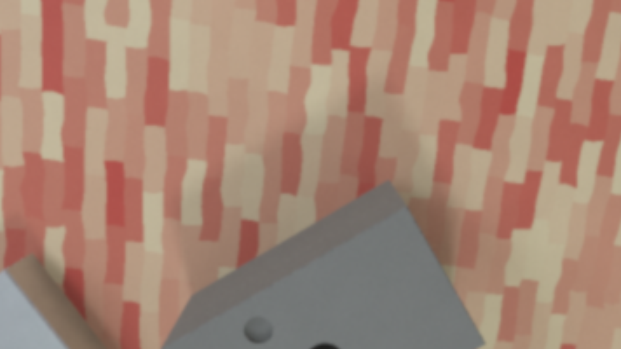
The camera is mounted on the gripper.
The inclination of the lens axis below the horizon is 81 deg.
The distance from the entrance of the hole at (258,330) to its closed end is 0.3 cm.
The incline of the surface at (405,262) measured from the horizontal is 0 deg.
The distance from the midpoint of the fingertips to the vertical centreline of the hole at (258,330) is 2.6 cm.
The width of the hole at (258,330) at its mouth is 1.0 cm.
